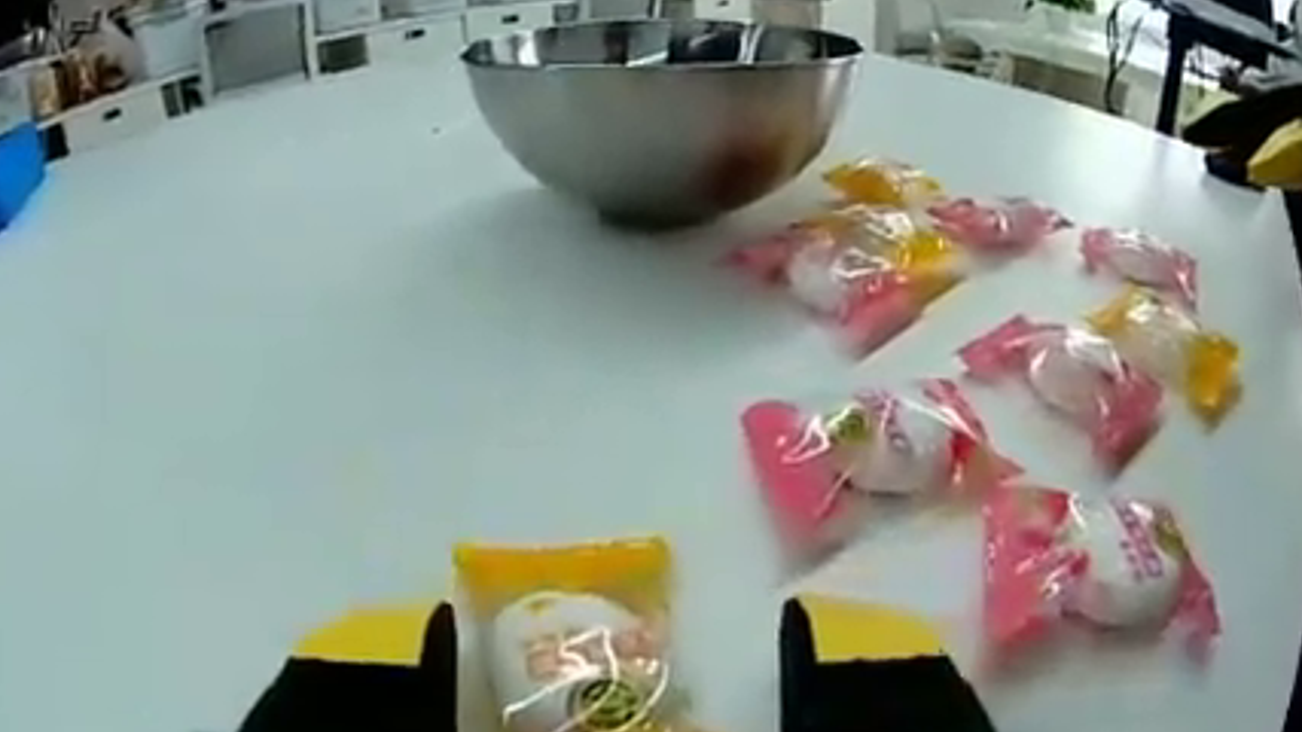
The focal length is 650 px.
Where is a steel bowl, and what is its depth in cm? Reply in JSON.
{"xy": [669, 126], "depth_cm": 23.4}
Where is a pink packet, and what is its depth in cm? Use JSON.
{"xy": [1108, 562], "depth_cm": 10.4}
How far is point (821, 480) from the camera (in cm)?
15.1
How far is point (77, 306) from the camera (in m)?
0.270
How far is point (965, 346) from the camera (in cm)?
20.2
